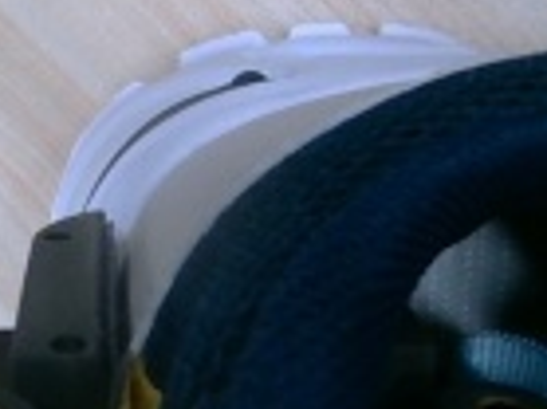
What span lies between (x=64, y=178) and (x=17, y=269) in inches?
0.79

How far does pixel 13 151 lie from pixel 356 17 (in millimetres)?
65

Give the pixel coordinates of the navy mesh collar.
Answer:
(379, 292)

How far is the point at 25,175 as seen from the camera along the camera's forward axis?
154 mm

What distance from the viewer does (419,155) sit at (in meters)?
0.080

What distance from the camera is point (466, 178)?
8.1cm

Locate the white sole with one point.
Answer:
(222,116)

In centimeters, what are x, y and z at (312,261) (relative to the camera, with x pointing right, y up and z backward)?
(0.3, -0.5, -7.7)

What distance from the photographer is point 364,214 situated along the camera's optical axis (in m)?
0.078

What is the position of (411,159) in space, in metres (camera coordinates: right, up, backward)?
(0.012, 0.004, -0.080)

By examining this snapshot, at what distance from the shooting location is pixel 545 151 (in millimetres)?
81

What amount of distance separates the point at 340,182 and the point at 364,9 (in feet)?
0.251

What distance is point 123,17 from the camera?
150mm

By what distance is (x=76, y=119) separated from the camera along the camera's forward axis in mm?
153

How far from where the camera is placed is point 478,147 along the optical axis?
80 mm
